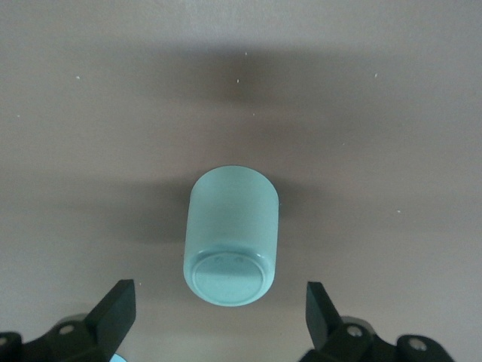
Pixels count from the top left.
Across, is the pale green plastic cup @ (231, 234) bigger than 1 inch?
Yes
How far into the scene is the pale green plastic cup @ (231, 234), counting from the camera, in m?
Looks like 0.174 metres.
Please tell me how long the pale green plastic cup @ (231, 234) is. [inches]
It's 4.0 inches long.
